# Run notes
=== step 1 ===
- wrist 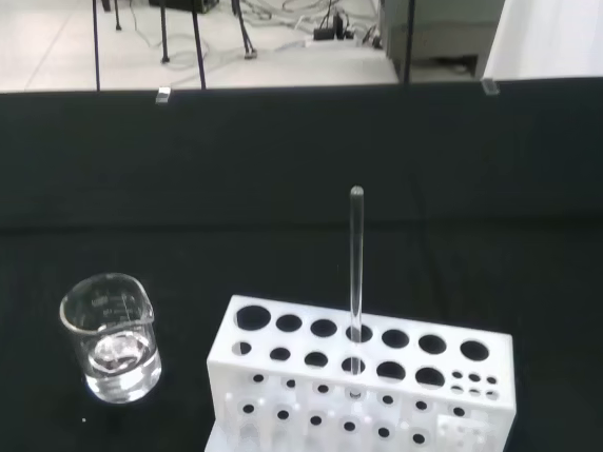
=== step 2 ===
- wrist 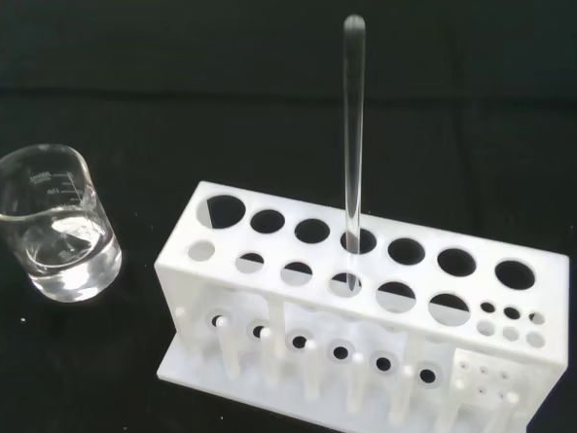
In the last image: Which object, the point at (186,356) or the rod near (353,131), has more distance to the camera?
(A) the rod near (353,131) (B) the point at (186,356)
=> (B)
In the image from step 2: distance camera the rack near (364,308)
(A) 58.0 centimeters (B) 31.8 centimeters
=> (B)
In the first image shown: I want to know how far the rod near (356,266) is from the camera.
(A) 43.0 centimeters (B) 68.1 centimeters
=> (A)
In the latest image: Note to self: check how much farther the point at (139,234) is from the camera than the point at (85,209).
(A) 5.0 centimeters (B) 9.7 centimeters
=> (B)
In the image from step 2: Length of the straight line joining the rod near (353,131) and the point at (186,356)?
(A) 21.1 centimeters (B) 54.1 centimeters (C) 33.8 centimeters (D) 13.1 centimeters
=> (A)
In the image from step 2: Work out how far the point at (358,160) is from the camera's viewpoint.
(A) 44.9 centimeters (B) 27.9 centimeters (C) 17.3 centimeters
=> (B)
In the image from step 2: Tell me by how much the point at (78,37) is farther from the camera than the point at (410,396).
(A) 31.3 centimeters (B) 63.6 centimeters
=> (A)
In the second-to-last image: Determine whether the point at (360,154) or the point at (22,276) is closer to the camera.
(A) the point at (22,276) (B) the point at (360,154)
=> (A)
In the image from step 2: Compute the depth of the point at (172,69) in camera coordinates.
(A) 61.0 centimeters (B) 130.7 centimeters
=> (A)
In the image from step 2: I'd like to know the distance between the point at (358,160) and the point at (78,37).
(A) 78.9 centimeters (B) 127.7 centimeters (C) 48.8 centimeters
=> (C)
